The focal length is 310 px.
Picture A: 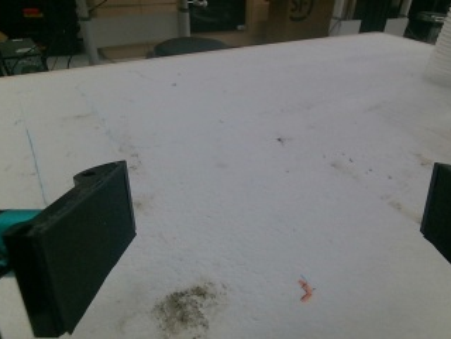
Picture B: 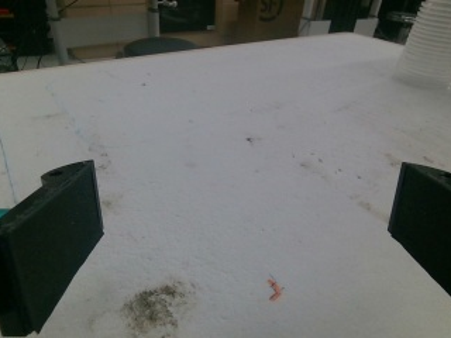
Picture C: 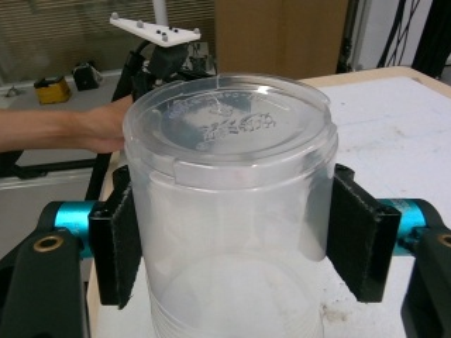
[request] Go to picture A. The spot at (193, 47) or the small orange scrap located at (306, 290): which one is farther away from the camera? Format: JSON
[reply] {"value": "spot at (193, 47)"}
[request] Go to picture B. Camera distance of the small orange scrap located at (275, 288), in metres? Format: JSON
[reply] {"value_m": 0.141}
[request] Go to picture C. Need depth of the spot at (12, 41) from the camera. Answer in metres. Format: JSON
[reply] {"value_m": 2.092}
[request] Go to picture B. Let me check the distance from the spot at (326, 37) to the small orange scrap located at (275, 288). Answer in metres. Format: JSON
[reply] {"value_m": 0.633}
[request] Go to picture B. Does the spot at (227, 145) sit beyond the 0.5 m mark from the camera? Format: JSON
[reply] {"value": false}
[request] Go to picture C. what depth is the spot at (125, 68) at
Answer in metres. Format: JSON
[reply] {"value_m": 0.333}
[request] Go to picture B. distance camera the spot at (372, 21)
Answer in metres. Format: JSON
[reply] {"value_m": 2.394}
